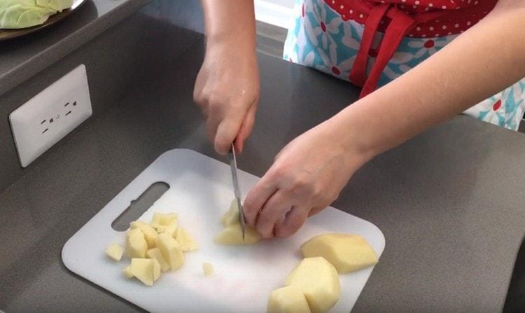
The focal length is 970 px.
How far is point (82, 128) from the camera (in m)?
1.260
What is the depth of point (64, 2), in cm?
115.2
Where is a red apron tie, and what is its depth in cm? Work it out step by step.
Location: (386, 43)
Edges: (355, 84), (403, 11)
Span in pixels = √((403 - 355)² + (84 - 11)²) = 87 px
Real span ≈ 11.8 cm
Distance = focal length · real span / span in pixels = 970 · 11.8 / 87 = 131.6 cm
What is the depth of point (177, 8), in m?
1.363
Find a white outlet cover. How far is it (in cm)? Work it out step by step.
Location: (51, 115)
Edges: (17, 150), (87, 75)
Span in pixels = √((87 - 17)² + (150 - 75)²) = 103 px
Real span ≈ 12.4 cm
Distance = focal length · real span / span in pixels = 970 · 12.4 / 103 = 116.8 cm
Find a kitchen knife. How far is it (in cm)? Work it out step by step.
Location: (236, 189)
Edges: (232, 143), (243, 239)
Span in pixels = √((243 - 232)² + (239 - 143)²) = 97 px
Real span ≈ 11.5 cm
Distance = focal length · real span / span in pixels = 970 · 11.5 / 97 = 115.0 cm
